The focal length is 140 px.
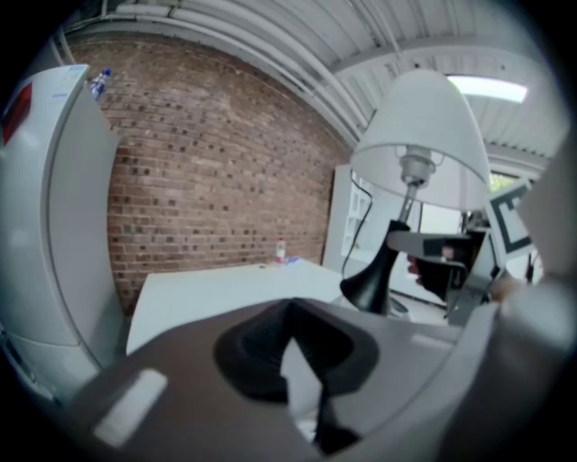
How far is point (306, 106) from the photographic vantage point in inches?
48.83

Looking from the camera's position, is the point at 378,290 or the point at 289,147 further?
the point at 289,147

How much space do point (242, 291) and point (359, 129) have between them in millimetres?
2327

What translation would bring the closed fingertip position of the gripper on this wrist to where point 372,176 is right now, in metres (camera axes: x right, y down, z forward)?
(0.135, -0.147, 0.092)

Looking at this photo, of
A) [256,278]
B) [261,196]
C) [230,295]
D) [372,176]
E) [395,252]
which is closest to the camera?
[395,252]

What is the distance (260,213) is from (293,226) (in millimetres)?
418

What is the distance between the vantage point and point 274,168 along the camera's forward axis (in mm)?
1129

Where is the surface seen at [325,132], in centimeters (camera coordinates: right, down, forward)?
(48.4, -131.2, 153.5)

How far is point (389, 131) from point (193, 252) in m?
1.06

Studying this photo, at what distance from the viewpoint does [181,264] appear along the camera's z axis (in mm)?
764

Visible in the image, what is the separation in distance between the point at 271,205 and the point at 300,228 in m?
0.45

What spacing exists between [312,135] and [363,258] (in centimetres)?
159.4

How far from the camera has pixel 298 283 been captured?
2.619 ft

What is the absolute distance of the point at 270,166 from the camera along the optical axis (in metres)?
1.10

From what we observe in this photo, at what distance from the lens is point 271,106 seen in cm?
97.9

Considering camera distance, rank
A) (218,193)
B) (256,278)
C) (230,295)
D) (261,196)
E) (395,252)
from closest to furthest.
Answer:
(395,252), (230,295), (256,278), (218,193), (261,196)

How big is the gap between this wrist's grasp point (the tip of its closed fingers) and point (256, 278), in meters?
0.74

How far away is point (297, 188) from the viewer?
1.34m

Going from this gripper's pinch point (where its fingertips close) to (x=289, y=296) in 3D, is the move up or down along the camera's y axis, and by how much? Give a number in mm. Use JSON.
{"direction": "down", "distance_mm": 280}

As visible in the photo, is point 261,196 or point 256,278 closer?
point 256,278

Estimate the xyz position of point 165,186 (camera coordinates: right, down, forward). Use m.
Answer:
(-0.753, -0.273, 0.635)

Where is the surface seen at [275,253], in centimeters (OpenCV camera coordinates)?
(-13.4, 21.2, 129.1)

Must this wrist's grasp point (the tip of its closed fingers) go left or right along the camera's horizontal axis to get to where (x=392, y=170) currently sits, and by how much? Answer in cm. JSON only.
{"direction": "right", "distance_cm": 14.6}

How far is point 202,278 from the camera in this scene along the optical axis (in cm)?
65.3

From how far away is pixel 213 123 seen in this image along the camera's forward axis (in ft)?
2.39

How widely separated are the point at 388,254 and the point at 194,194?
1000 millimetres
